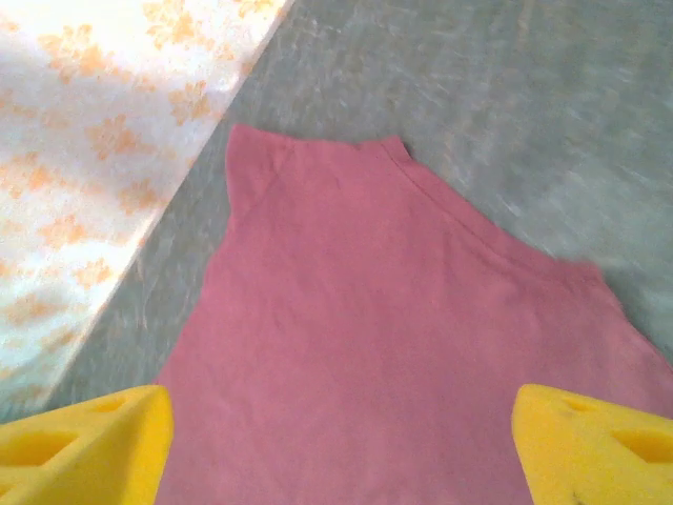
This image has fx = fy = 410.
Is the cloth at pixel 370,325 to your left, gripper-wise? No
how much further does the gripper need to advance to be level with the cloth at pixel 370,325 About 9.1 in.
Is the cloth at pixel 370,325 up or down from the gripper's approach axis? Down.
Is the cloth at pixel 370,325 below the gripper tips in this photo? No.
